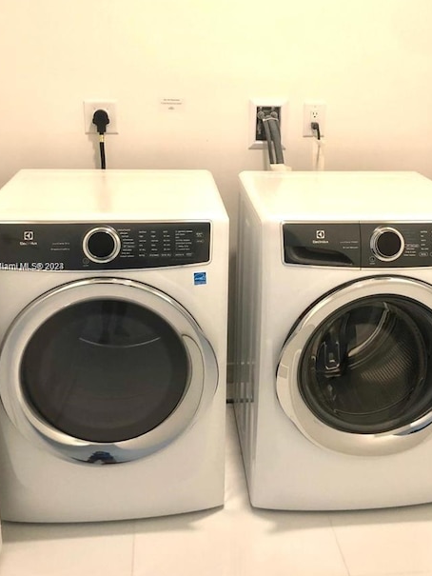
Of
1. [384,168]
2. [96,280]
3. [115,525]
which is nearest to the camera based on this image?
[96,280]

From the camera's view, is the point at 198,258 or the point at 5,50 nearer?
the point at 198,258

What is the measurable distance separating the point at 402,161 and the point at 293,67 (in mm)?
456

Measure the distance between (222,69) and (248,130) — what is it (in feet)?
0.63

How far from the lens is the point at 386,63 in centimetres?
199

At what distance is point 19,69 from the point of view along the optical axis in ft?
6.23

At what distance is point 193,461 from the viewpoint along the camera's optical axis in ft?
5.55

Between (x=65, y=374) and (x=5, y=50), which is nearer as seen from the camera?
(x=65, y=374)

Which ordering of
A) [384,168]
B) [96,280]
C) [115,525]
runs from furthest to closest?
[384,168] > [115,525] > [96,280]

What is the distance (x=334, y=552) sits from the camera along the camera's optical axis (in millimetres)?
1670

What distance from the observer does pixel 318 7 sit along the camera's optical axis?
1.91 m

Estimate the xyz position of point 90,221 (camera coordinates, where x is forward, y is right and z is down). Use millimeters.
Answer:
(1464, -268, -143)

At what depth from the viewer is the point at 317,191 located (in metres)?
1.74

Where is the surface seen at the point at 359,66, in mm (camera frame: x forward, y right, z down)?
(1982, 426, -659)

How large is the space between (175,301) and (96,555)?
2.16 ft

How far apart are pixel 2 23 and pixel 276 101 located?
79cm

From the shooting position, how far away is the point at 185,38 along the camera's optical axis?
1.92 meters

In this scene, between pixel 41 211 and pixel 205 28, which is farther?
pixel 205 28

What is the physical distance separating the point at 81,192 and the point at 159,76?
49 centimetres

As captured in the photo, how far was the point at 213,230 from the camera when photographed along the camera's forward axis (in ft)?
4.91

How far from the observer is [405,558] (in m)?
1.65

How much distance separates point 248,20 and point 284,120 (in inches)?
11.9

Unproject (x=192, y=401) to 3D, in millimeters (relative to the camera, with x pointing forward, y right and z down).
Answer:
(1602, -54, 265)
